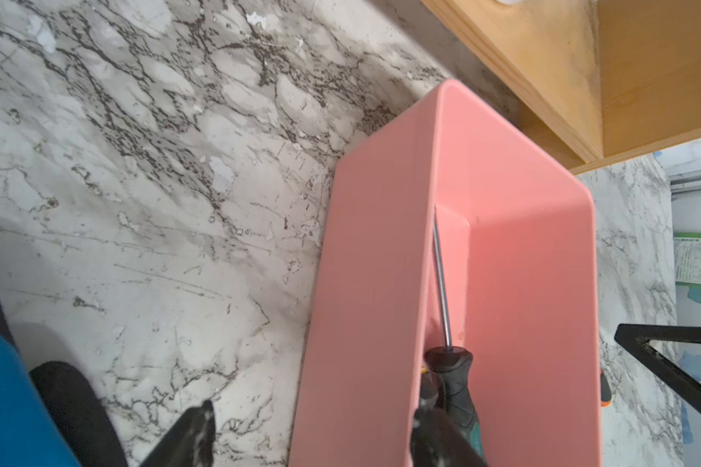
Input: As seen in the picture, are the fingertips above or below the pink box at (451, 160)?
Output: below
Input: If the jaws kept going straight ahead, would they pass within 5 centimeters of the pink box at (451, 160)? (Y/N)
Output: N
